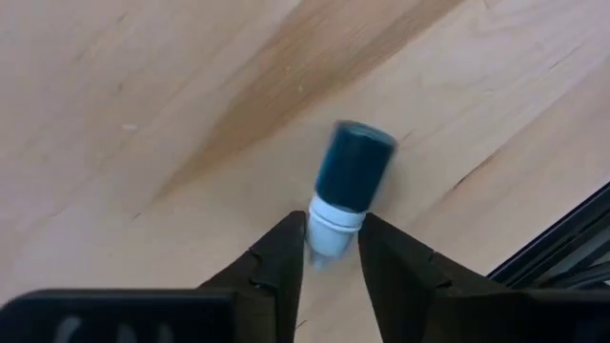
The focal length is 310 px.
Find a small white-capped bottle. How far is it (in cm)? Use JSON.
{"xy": [363, 147], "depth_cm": 7.8}
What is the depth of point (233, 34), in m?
0.07
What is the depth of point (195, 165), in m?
0.08
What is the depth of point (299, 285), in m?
0.10
